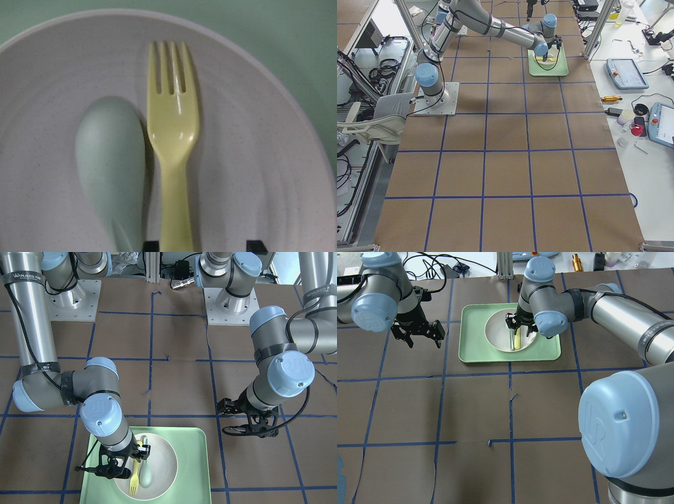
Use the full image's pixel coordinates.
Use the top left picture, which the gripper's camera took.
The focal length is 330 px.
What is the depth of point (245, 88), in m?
0.146
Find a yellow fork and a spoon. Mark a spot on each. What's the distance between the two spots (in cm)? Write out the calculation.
Yellow fork: at (173, 133), depth ≈ 15.9 cm
Spoon: at (112, 162), depth ≈ 15.7 cm
Offset in the image plane ≈ 3.2 cm
Depth offset = 15.9 - 15.7 = 0.2 cm
Distance = sqrt(offset in the image plane^2 + depth offset^2) = sqrt(3.2^2 + 0.2^2) = 3.2 cm
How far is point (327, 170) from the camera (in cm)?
13.4
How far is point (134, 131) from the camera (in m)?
0.162
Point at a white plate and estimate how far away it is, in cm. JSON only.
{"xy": [262, 183], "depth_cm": 16.0}
